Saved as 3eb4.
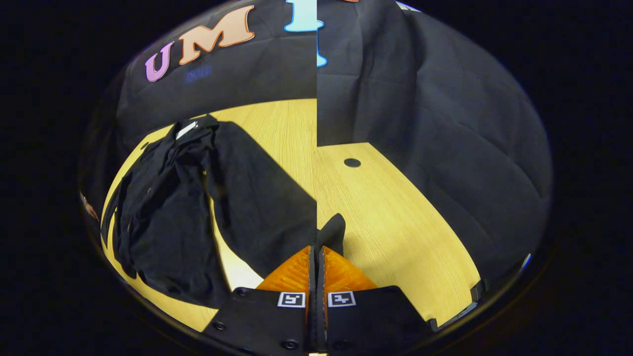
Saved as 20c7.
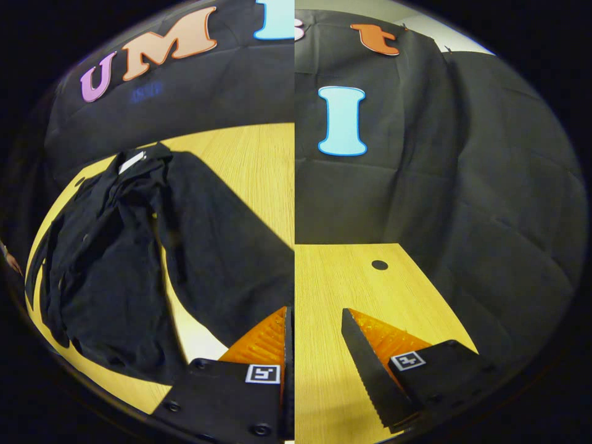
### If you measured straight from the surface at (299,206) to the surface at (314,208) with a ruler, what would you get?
About 2.1 inches.

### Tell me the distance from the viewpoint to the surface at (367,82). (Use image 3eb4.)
About 17.9 inches.

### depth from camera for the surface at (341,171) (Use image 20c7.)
About 25.4 inches.

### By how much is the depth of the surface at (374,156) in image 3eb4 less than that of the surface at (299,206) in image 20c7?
6.6 inches.

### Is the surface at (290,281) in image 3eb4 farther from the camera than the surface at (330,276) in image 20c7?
No.

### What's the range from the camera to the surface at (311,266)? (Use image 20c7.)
About 22.0 inches.

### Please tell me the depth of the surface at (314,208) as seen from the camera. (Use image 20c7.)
About 27.1 inches.

